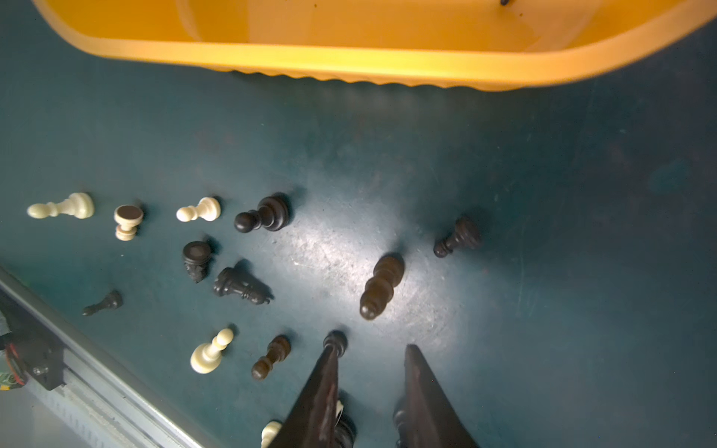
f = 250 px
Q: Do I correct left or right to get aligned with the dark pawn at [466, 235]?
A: Confirmed: right.
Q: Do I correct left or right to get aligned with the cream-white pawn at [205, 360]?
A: Confirmed: left.
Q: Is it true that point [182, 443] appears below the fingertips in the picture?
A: Yes.
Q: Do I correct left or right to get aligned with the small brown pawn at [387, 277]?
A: Confirmed: right.
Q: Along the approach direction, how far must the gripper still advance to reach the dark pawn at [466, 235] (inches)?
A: Roughly 1.9 inches.
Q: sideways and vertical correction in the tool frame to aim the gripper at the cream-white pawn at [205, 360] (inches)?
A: Go 4.9 inches left and 3.6 inches down.
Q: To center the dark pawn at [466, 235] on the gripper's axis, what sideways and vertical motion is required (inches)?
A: It's 2.0 inches right and 1.0 inches up in the gripper's frame.
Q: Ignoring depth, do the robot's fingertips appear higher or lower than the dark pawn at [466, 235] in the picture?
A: In the picture, the robot's fingertips appear lower than the dark pawn at [466, 235].
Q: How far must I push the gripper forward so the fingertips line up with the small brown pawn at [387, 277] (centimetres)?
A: Still 4.5 centimetres.
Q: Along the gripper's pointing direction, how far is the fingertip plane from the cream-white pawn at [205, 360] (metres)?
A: It's 0.067 metres.
